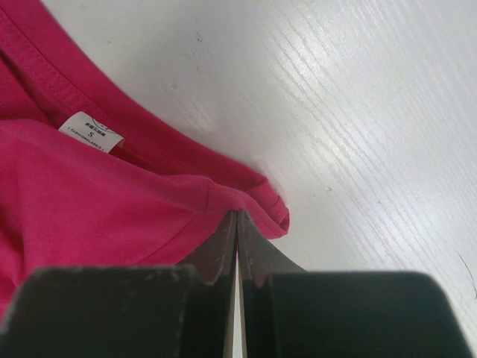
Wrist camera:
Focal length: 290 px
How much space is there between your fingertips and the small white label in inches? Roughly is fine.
4 in
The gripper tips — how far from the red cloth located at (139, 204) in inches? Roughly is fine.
2 in
